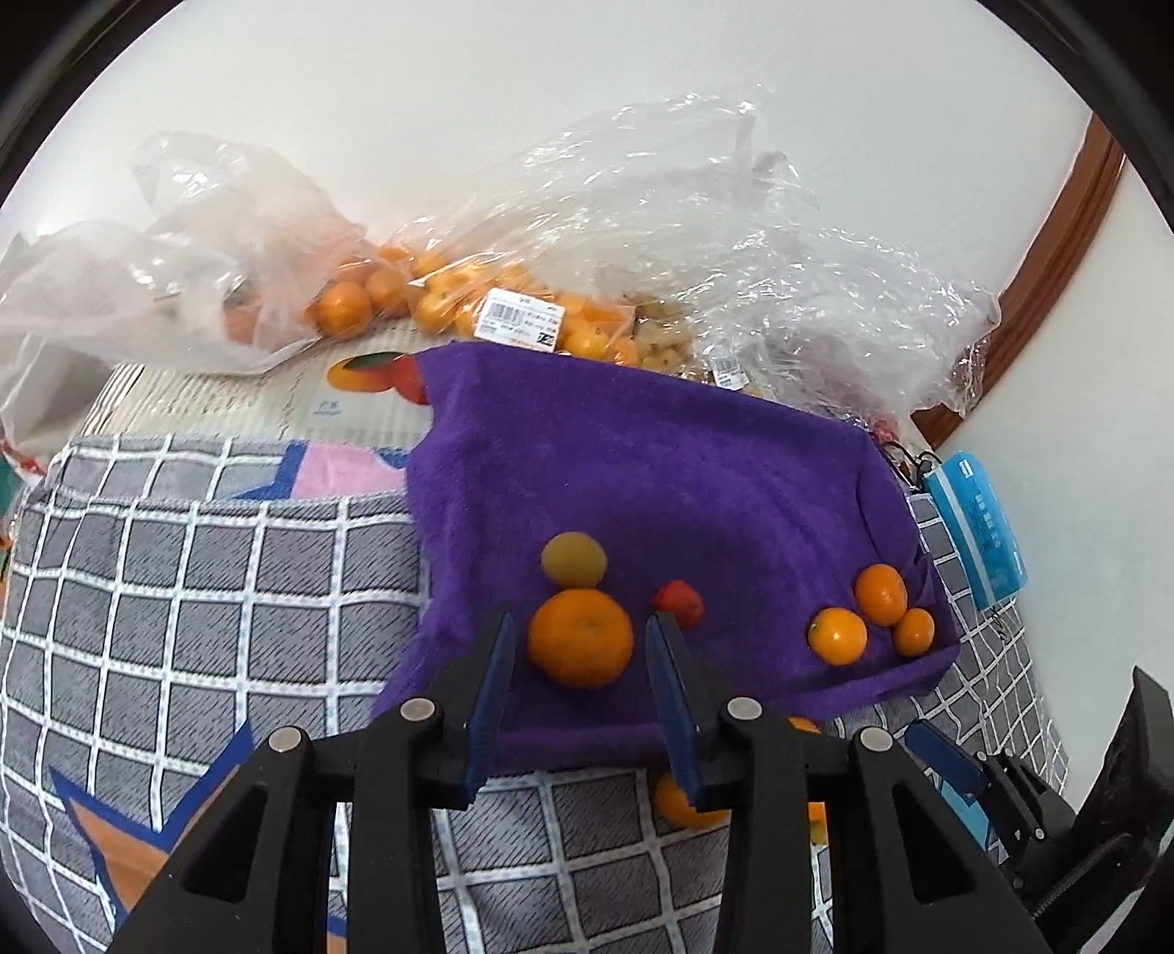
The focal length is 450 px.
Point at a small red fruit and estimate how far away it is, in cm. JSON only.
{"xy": [674, 597], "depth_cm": 19.9}
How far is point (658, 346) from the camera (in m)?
0.31
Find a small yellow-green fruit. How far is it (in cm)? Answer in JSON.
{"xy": [572, 558], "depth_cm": 19.2}
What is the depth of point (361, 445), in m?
0.22
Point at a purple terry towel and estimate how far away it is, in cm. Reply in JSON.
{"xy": [764, 505], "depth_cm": 28.2}
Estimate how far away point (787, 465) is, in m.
0.32
